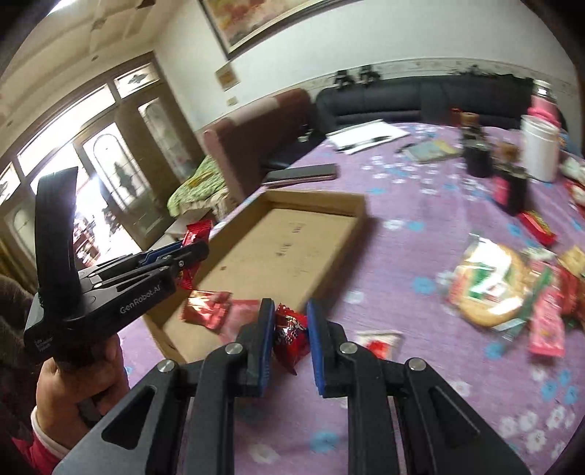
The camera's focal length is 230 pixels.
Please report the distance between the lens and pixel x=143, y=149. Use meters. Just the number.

2.381

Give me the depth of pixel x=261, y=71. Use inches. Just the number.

65.7

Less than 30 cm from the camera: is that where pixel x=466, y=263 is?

Yes

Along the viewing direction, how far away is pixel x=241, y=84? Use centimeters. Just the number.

190.2

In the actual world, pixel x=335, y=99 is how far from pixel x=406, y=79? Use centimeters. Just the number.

53.5

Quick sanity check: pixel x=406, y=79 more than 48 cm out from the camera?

Yes

